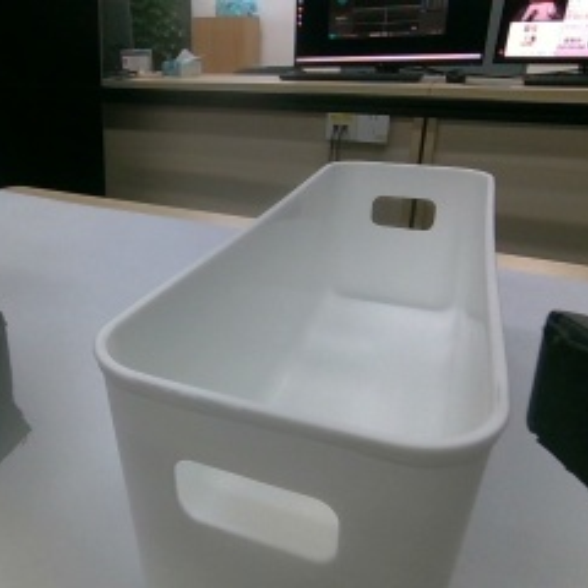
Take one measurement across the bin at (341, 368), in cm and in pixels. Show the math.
Physical size ≈ 9.3 cm
Edge pixels: (104, 374), (505, 374)
Apparent size = 505 − 104 = 401 px
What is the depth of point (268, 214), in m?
0.243
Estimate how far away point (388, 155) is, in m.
1.494
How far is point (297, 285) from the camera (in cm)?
30.7
